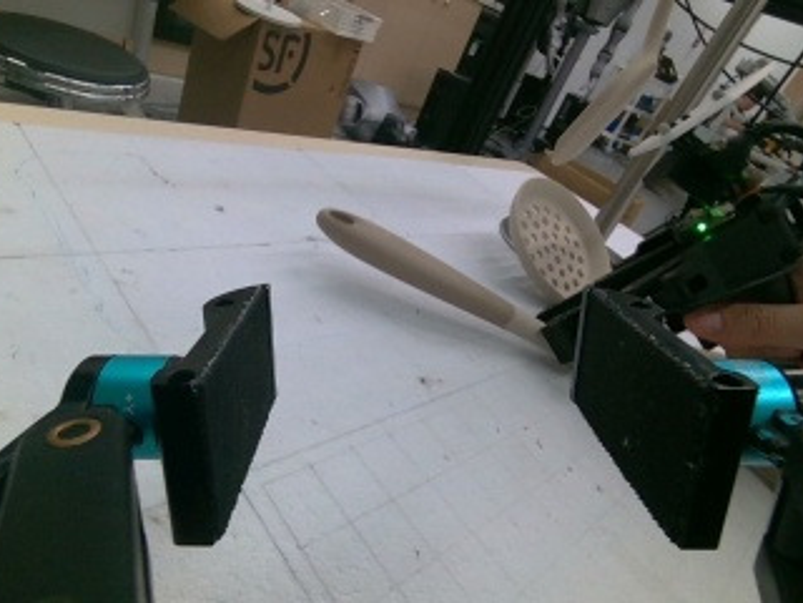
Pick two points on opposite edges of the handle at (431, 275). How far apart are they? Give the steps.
True size ≈ 14.1 cm
Opposite edges: (320, 215), (541, 336)
Size in the image = √((541 − 320)² + (336 − 215)²) = 252 px
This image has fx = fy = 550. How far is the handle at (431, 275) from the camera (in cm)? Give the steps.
Distance = focal length × true size ÷ size in the image = 550 × 14.1 ÷ 252 = 30.8 cm
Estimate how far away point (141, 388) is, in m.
0.078
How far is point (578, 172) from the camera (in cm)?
220.1
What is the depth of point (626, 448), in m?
0.085
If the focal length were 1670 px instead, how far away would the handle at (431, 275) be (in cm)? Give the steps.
Distance = focal length × true size ÷ size in the image = 1670 × 14.1 ÷ 252 = 93.4 cm
